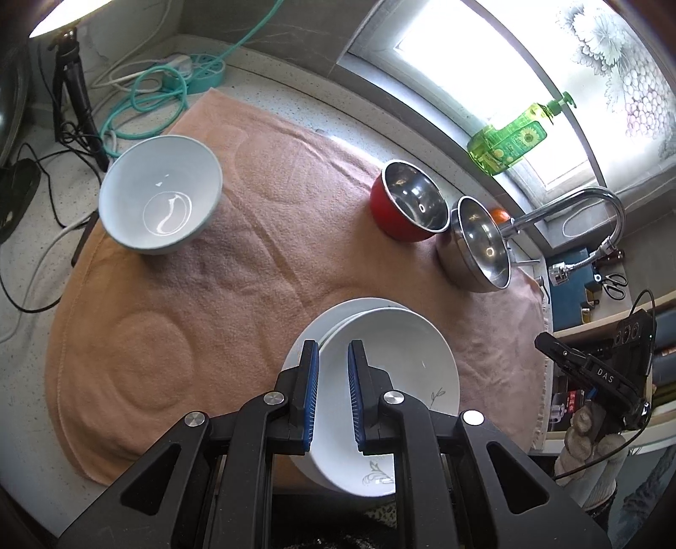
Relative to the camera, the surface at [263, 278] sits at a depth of 0.24 m.
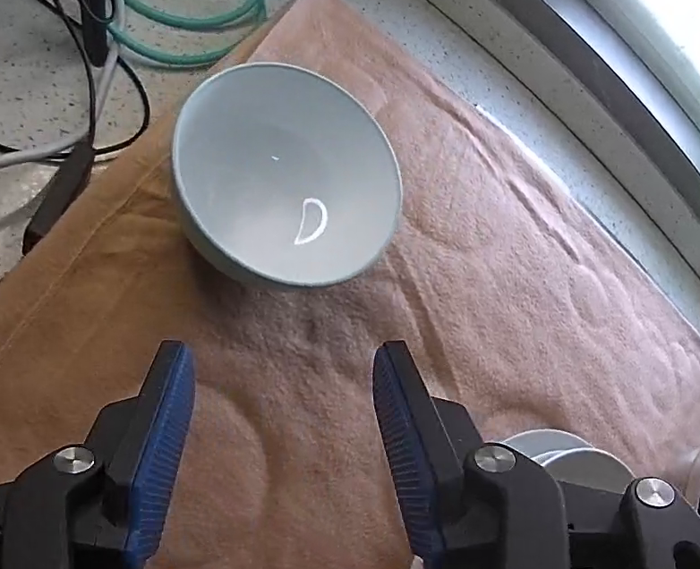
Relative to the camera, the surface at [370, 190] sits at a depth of 0.26 m.
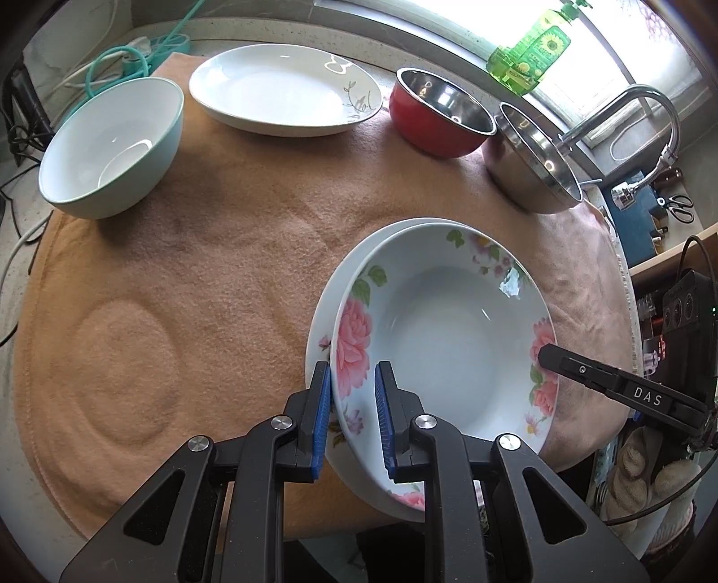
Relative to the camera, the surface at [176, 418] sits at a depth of 0.12 m.
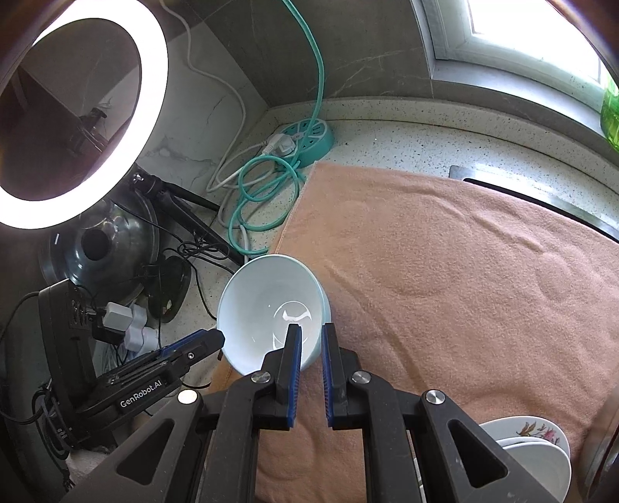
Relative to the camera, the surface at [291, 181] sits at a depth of 0.38 m.
